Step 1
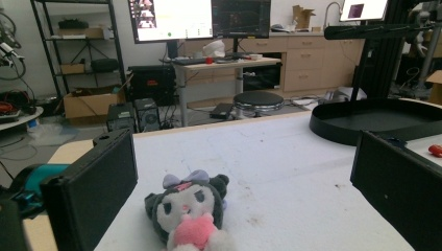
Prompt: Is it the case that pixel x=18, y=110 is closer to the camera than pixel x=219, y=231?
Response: nope

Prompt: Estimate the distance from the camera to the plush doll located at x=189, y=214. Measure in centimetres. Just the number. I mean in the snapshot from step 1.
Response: 18

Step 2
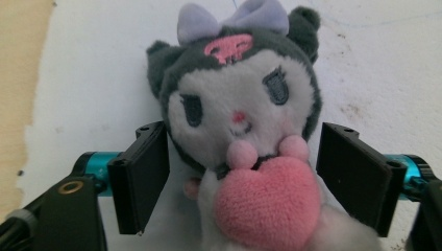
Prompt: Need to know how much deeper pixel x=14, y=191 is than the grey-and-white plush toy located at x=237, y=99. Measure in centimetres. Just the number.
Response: 5

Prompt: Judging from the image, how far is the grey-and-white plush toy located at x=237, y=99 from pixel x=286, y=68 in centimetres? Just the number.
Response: 2

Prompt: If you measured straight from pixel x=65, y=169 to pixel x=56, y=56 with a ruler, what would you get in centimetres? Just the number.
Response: 8

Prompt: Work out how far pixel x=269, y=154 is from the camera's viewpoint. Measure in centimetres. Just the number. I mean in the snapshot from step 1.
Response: 37

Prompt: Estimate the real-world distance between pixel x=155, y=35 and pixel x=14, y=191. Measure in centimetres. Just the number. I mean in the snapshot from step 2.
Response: 12

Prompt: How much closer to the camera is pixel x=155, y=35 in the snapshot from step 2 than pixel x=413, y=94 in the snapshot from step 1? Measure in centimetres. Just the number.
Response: 274

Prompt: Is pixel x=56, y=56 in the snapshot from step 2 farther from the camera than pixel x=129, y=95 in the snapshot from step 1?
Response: nope

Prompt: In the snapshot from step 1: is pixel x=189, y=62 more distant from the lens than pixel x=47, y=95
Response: nope

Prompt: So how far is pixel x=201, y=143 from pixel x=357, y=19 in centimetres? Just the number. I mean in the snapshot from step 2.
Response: 15

